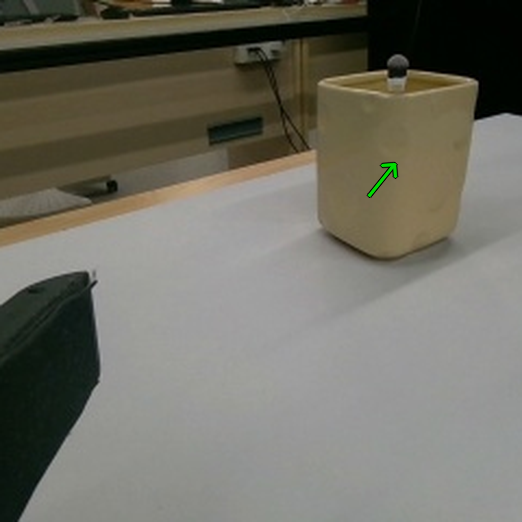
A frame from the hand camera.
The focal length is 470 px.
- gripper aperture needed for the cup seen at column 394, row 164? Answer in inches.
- 3.8 inches
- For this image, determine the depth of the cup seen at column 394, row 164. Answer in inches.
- 11.1 inches
